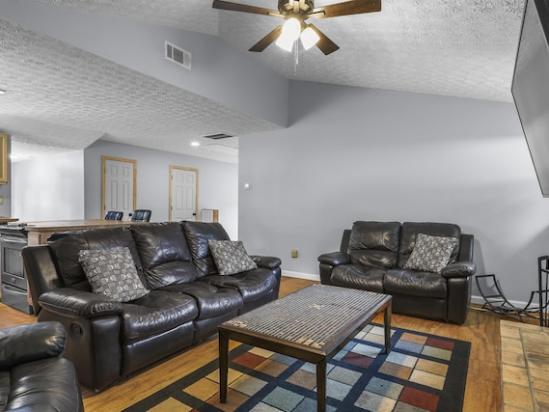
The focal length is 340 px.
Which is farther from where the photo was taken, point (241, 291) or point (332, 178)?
point (332, 178)

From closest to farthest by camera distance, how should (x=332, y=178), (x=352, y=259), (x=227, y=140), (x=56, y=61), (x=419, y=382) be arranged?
(x=419, y=382), (x=56, y=61), (x=352, y=259), (x=332, y=178), (x=227, y=140)

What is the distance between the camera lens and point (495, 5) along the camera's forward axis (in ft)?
7.09

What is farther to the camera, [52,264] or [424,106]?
[424,106]

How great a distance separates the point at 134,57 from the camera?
3030mm

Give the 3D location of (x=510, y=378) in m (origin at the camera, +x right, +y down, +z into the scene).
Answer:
(1.12, 0.82, 1.58)

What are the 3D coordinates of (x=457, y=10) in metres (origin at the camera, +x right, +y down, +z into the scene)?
(1.28, -1.37, 2.32)

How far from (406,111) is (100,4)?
3565mm

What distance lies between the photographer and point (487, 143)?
3862 mm

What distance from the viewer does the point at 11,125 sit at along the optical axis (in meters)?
4.95

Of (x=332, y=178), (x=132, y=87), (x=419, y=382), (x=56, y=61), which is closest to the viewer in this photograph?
(x=419, y=382)

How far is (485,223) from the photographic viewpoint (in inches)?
153

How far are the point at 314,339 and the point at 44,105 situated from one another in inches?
164

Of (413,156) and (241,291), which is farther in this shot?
(413,156)

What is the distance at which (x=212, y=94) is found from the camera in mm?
3846

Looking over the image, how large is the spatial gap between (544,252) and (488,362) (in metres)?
1.90

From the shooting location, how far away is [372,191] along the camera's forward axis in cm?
464

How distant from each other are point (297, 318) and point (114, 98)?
3197 millimetres

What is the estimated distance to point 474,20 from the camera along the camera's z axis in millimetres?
2397

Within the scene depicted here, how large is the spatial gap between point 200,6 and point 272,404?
10.7ft

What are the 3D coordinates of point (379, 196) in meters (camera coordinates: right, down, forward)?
(1.45, -0.13, 4.59)

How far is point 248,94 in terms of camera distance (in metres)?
4.43

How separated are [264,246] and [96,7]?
3864 millimetres
